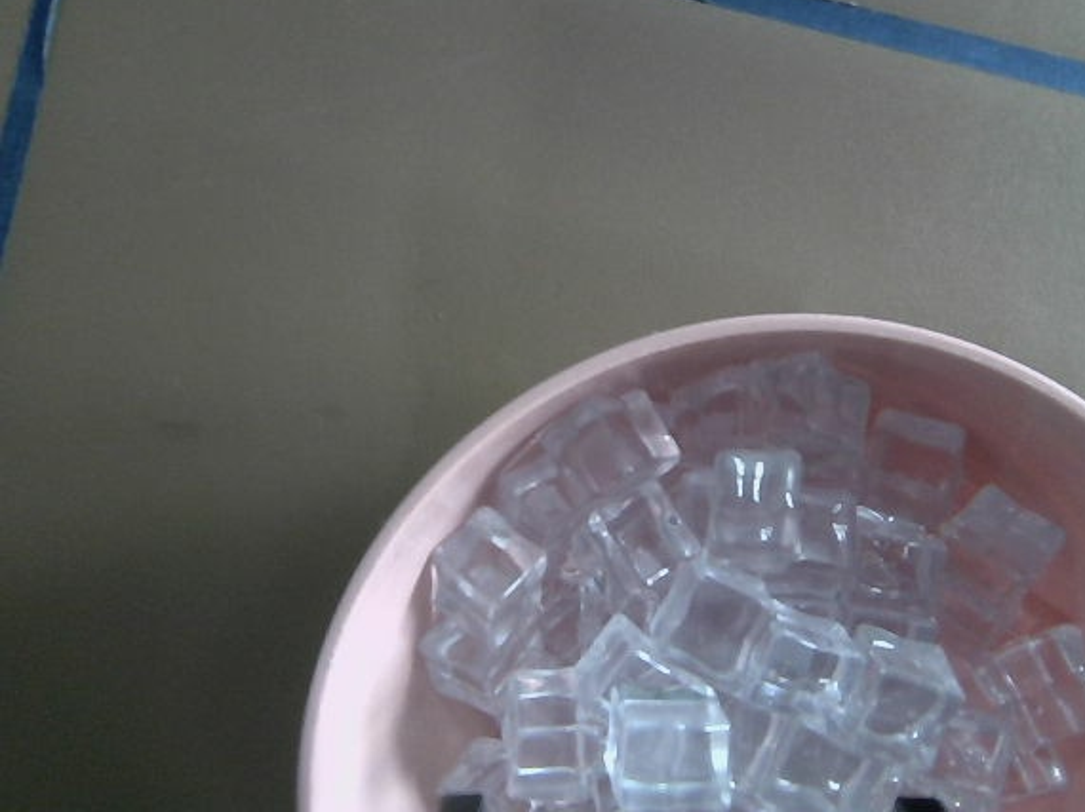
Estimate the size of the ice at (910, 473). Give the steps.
Physical size ≈ 2.6 cm
Edges: (900, 516), (925, 417)
Size in the image = √((925 − 900)² + (516 − 417)²) = 102 px
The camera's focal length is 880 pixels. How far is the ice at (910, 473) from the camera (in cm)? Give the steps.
Distance = focal length × physical size / size in the image = 880 × 2.6 / 102 = 22.4 cm
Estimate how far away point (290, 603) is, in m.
0.278
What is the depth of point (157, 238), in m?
0.275
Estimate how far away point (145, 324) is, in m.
0.276
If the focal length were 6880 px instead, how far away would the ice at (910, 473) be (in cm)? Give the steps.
Distance = focal length × physical size / size in the image = 6880 × 2.6 / 102 = 175.4 cm
